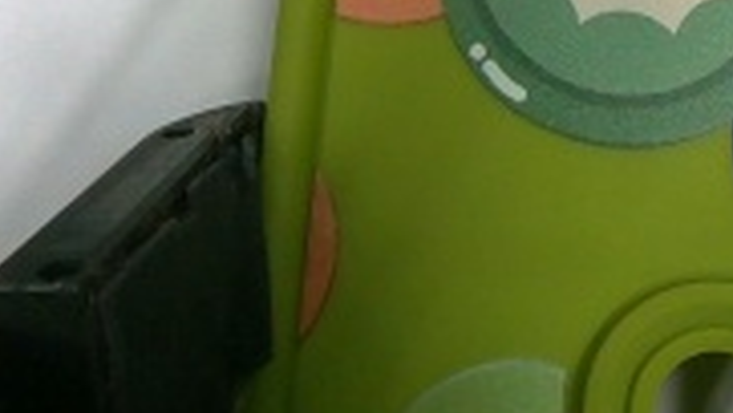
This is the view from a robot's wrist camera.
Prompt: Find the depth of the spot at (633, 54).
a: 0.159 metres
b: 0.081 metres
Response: b

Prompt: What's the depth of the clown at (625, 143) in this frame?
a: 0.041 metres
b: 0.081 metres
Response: b

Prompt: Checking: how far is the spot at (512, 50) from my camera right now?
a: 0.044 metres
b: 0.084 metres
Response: b

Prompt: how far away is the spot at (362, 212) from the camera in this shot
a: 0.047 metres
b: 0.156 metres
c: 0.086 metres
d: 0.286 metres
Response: c

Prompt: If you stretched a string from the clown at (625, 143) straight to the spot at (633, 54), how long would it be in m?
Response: 0.009 metres

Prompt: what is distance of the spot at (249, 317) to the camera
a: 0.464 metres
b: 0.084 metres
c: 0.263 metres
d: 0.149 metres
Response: b

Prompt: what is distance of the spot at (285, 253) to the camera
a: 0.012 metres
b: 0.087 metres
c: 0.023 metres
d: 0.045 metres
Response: b

